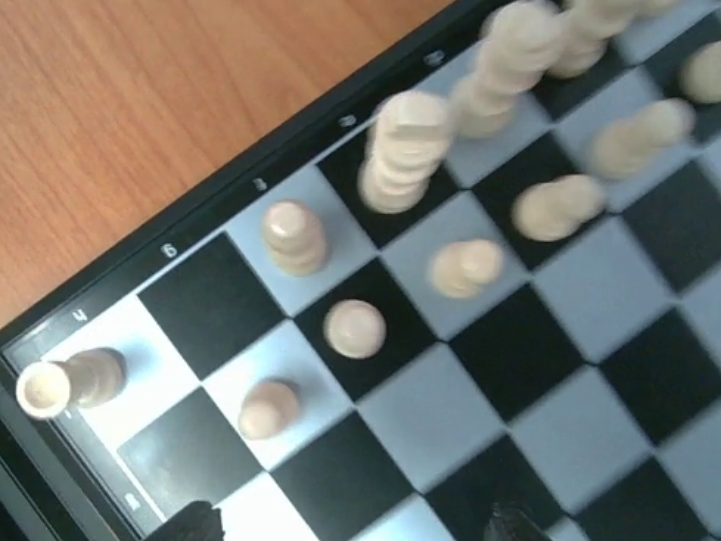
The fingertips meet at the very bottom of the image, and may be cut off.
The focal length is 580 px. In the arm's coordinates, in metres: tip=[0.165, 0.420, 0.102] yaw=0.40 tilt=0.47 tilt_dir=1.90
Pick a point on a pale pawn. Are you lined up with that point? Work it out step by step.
Pale pawn: at (625, 145)
Where the gripper would land: (352, 456)
Gap right in the image ≈ 0.072 m
Gap up in the image ≈ 0.087 m
Image right, in the arm's axes = (cos(yaw), sin(yaw)) = (cos(0.40), sin(0.40)) = (0.921, 0.389)
Image up, in the arm's axes = (-sin(yaw), cos(yaw)) = (-0.389, 0.921)
Move = gap right × image right + gap up × image up = 0.072 × (0.921, 0.389) + 0.087 × (-0.389, 0.921) = (0.032, 0.108) m
Goal = tip + move = (0.165, 0.420) + (0.032, 0.108) = (0.197, 0.528) m
Length of the move = √(0.032² + 0.108²) = 0.113 m
Lined up (within 0.02 m)? 0.113 ≥ 0.02, so no
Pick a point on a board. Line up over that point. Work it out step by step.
Board: at (625, 388)
Where the gripper would land: (352, 456)
Gap right in the image ≈ 0.080 m
Gap up in the image ≈ 0.020 m
Image right, in the arm's axes = (cos(yaw), sin(yaw)) = (cos(0.40), sin(0.40)) = (0.921, 0.389)
Image up, in the arm's axes = (-sin(yaw), cos(yaw)) = (-0.389, 0.921)
Move = gap right × image right + gap up × image up = 0.080 × (0.921, 0.389) + 0.020 × (-0.389, 0.921) = (0.066, 0.050) m
Goal = tip + move = (0.165, 0.420) + (0.066, 0.050) = (0.231, 0.470) m
Length of the move = √(0.066² + 0.050²) = 0.083 m
Already lined up (within 0.02 m)? 0.083 ≥ 0.02, so no
